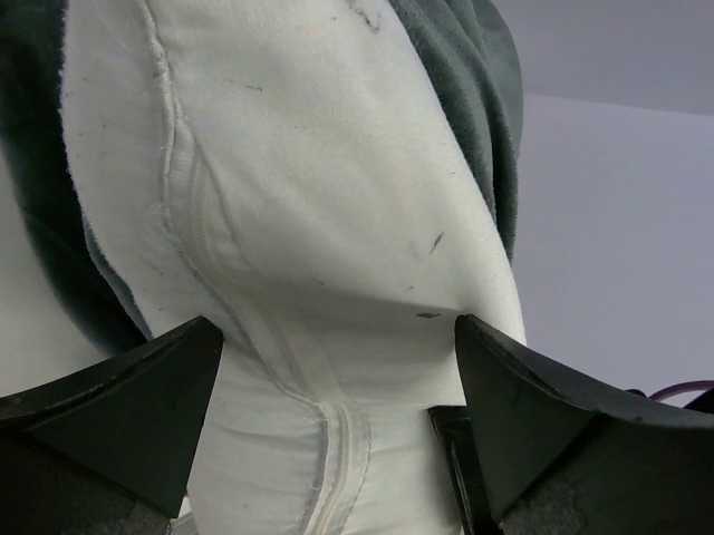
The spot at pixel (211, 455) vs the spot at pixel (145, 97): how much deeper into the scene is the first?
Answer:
roughly 4.9 cm
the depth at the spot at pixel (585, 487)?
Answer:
roughly 6.6 cm
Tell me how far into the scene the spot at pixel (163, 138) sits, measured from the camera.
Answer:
roughly 11.9 cm
